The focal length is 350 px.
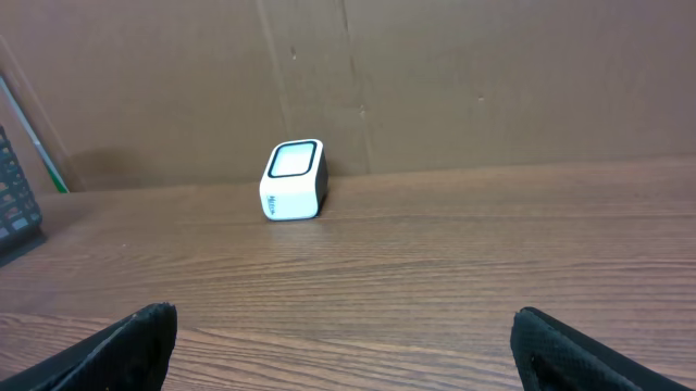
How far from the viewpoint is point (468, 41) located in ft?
1.668

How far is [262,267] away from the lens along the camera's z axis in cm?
44.2

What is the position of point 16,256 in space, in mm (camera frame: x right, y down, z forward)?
(-555, 106, 591)

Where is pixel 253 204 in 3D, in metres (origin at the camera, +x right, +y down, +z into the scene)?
(-0.159, 0.019, 0.618)

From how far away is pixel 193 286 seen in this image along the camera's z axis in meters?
0.432

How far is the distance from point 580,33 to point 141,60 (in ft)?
2.425

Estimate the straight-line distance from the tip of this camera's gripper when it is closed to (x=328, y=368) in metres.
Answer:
0.227

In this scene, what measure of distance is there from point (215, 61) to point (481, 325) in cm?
59.8

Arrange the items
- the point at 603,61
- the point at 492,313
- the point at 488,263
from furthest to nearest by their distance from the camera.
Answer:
the point at 603,61
the point at 488,263
the point at 492,313

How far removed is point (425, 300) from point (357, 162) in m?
0.351

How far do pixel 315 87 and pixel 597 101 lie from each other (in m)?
0.426

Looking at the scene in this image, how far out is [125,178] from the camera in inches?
33.13

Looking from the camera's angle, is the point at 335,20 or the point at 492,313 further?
the point at 335,20

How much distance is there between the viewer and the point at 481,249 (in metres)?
0.399

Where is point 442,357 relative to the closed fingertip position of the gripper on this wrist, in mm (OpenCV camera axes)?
(78, 98, 189)

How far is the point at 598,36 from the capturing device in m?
0.463

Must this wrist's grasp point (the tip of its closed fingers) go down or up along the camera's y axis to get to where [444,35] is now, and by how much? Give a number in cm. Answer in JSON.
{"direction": "up", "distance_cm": 26.7}

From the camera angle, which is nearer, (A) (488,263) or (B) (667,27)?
(A) (488,263)

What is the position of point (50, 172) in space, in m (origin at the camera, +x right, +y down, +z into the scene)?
(-0.768, -0.057, 0.912)

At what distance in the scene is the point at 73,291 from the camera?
1.535ft

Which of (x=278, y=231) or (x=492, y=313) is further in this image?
(x=278, y=231)

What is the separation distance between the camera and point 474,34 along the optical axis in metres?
0.501

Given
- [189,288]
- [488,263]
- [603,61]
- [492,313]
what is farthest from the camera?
[603,61]

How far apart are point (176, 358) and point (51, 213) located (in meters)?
0.661

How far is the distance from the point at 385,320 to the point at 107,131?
78.2 centimetres

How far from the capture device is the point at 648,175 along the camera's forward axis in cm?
47.1

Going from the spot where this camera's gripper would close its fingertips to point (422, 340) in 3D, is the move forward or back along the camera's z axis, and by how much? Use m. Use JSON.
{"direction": "forward", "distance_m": 0.207}
